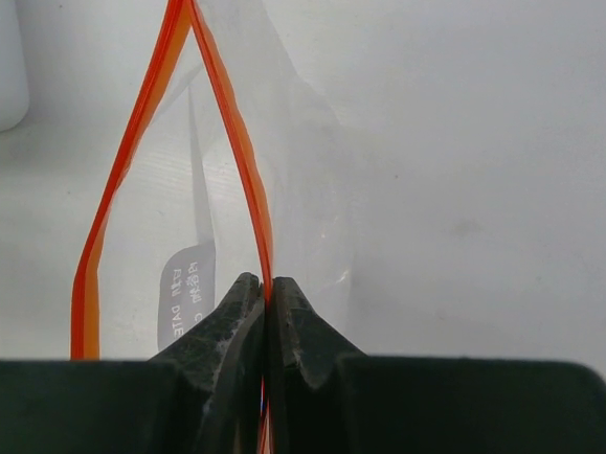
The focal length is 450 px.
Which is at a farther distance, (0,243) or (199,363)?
(0,243)

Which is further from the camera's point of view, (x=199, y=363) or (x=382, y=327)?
(x=382, y=327)

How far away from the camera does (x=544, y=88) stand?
39.6 cm

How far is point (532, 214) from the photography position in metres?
0.395

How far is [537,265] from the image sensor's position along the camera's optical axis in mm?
395

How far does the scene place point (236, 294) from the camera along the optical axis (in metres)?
0.119

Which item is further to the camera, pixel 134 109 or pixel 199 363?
pixel 134 109

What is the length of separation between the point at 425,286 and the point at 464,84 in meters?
0.178

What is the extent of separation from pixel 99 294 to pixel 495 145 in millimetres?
377

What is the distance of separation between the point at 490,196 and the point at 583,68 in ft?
0.438

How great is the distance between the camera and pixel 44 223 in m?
0.409

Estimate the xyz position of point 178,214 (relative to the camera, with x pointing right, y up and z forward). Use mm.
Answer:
(-114, 11, 405)

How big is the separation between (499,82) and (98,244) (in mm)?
385

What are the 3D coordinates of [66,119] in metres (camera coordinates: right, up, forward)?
(-0.223, 0.101, 0.409)

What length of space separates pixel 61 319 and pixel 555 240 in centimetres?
44.6

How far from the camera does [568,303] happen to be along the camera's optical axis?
0.394 metres

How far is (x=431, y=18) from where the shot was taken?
0.400 m

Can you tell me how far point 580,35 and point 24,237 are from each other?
1.736ft

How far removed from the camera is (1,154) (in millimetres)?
411

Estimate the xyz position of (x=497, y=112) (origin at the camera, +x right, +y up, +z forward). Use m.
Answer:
(0.167, 0.099, 0.397)

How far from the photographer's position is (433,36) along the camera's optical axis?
399 mm
